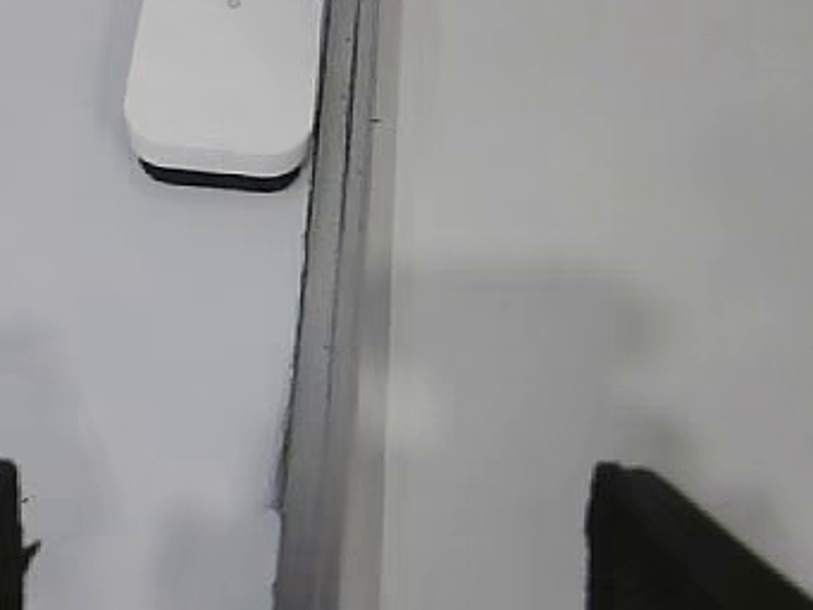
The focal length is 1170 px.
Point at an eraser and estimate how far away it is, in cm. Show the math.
Pixel: (230, 39)
Edges: (136, 24), (320, 48)
Span in pixels = sqrt((320 - 136)**2 + (48 - 24)**2) = 186 px
Physical span ~ 6.1 cm
Depth = focal length * physical span / span in pixels = 1170 * 6.1 / 186 = 38.4 cm
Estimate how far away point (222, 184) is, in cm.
38.3
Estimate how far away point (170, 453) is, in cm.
32.8
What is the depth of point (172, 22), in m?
0.39
